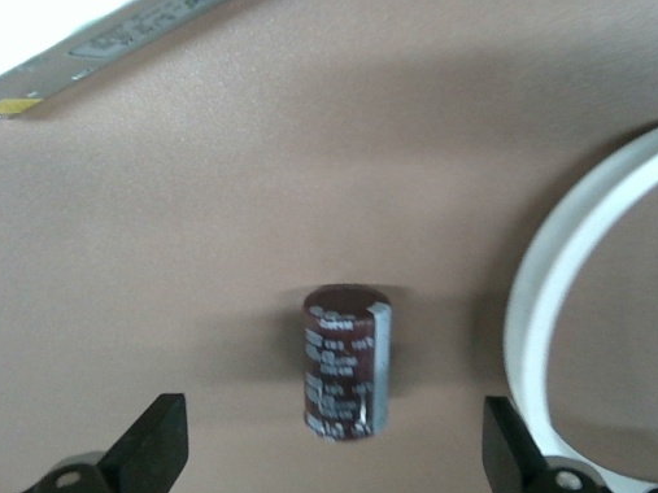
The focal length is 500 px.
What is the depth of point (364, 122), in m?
0.168
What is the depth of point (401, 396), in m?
0.196
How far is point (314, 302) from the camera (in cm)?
16.9
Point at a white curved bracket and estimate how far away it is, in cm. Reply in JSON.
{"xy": [611, 188], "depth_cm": 14.9}
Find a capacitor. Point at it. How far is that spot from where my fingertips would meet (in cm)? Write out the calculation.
Where the fingertips would meet: pixel (334, 422), depth ≈ 16.4 cm
Capacitor: pixel (345, 317), depth ≈ 15.8 cm
Ahead = object depth - fingertip depth = 15.8 - 16.4 = -0.6 cm
Right of the fingertips ≈ 0.4 cm
Down from the fingertips ≈ -3.6 cm
Distance = √(ahead² + right² + down²) = √((-0.6)² + 0.4² + (-3.6)²) = 3.7 cm
